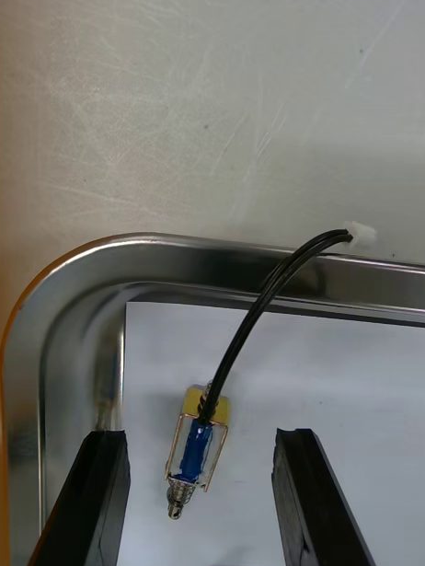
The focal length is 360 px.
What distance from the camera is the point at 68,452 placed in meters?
0.111

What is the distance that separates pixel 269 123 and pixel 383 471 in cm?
13.3

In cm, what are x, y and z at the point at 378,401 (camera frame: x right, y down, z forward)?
(6.0, 4.3, 13.2)

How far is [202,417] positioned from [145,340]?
0.031 metres

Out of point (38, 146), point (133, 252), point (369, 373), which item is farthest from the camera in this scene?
point (369, 373)

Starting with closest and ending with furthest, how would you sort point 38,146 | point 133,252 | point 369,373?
point 133,252
point 38,146
point 369,373

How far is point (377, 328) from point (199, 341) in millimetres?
61

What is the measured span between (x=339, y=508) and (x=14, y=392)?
0.082m

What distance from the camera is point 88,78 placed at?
10.3 cm

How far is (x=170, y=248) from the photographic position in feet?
0.277

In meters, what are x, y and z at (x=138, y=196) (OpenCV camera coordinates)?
(-0.023, -0.027, 0.112)

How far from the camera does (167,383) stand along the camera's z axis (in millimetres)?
127

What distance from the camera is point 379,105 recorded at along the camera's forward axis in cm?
10.7

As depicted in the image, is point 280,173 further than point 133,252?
Yes

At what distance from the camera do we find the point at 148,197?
0.368 ft

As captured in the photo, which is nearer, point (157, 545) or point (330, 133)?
point (330, 133)

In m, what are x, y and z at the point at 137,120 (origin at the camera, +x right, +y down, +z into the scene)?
(-0.023, -0.049, 0.106)

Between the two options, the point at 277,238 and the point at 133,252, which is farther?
the point at 277,238

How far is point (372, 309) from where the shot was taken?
0.092 meters

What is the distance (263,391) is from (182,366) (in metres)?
0.030

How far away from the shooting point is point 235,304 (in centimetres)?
11.9

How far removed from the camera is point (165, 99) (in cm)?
10.5

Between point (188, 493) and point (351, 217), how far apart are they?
11.1 centimetres
